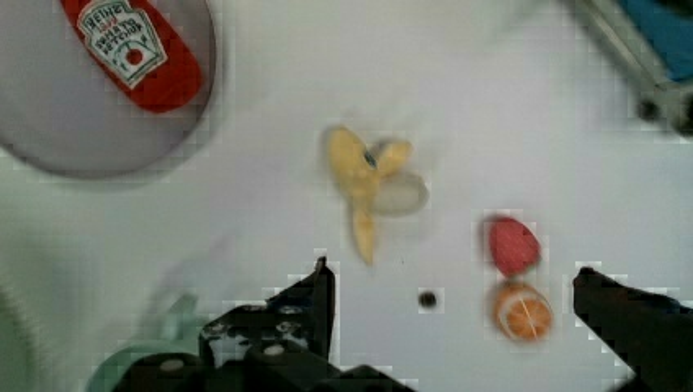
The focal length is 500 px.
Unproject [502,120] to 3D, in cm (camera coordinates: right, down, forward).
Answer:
(14.3, -6.8, 49.0)

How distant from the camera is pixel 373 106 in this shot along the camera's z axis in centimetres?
49.1

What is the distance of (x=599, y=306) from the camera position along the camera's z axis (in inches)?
5.88

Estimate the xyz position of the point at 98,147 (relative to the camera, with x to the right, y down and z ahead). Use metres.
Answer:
(-0.242, -0.040, 0.479)

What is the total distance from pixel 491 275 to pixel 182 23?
371mm

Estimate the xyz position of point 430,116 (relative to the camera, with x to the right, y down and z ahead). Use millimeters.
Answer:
(74, -71, 491)

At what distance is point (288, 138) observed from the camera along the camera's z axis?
489 millimetres

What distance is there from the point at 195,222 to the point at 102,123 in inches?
5.00

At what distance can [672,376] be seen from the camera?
120mm

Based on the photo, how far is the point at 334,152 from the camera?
487mm

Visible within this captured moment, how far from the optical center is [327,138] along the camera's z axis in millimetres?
490

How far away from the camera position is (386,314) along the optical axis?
47.3 centimetres

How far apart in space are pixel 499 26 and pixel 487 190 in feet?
0.526

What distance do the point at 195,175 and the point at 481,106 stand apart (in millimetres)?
285

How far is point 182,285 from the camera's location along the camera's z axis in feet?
1.576

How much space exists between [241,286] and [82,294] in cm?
15.1

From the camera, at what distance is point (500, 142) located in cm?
48.9

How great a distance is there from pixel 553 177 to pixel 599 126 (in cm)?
6.6
